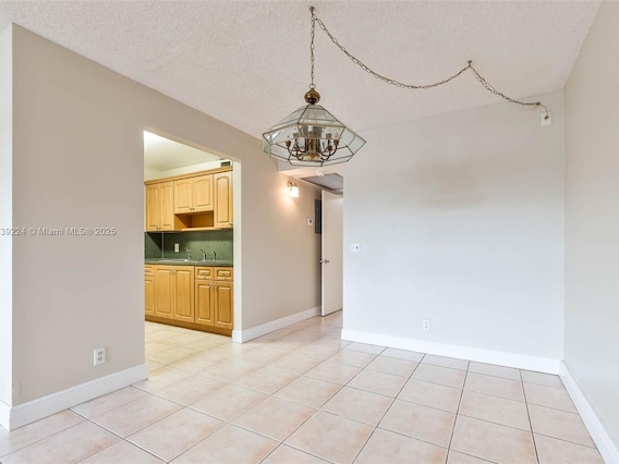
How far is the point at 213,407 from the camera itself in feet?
7.40

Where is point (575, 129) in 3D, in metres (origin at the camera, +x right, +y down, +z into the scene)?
(2.07, -0.80, 2.31)

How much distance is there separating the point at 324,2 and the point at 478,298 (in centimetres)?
284

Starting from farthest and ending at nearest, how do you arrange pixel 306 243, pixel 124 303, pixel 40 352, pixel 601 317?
pixel 306 243, pixel 124 303, pixel 40 352, pixel 601 317

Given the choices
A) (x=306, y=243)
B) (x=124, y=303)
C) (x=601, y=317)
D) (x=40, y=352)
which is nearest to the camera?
(x=601, y=317)

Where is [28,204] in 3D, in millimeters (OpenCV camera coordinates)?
(-1833, -182, 2131)

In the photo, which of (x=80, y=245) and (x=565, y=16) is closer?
(x=565, y=16)

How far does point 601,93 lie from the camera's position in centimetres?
178

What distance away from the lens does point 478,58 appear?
228 centimetres

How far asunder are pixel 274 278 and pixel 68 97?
281cm

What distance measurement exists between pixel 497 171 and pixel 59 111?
3694 millimetres

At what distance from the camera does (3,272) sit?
2.11 metres

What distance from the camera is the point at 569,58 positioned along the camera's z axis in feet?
7.36

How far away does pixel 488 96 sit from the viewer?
2.87m

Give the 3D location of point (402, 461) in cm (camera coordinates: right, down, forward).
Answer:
(50, 123, 164)

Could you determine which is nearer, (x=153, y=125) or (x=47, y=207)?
(x=47, y=207)

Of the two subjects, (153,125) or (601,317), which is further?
(153,125)

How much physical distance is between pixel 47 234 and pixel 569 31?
3743 mm

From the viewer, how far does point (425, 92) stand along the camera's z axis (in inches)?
111

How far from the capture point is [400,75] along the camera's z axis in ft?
8.34

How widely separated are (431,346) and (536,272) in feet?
4.16

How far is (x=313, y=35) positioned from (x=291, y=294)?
3395mm

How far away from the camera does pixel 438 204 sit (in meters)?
3.26
